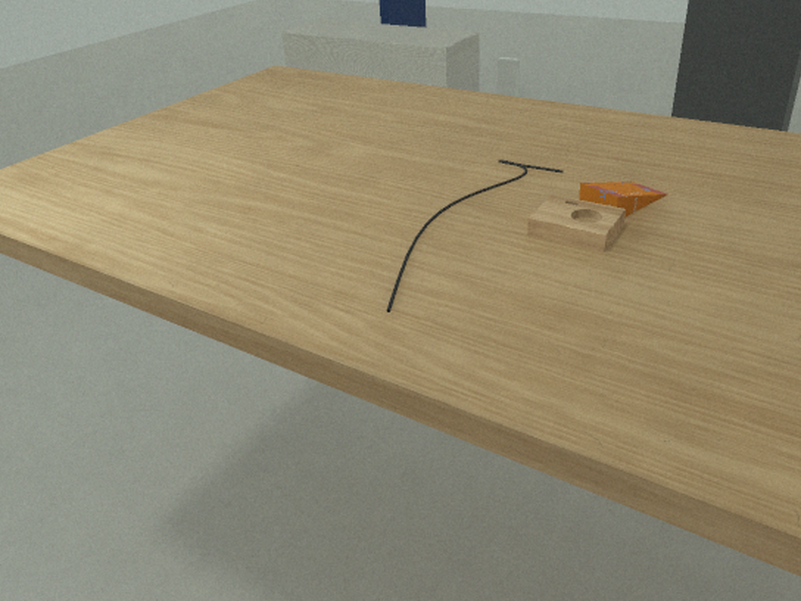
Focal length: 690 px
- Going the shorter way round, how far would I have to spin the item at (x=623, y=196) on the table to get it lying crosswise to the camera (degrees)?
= 38
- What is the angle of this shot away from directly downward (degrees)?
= 56
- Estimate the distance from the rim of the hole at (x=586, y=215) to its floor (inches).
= 0.3
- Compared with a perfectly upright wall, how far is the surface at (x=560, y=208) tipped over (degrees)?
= 90
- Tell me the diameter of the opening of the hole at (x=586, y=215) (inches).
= 1.1
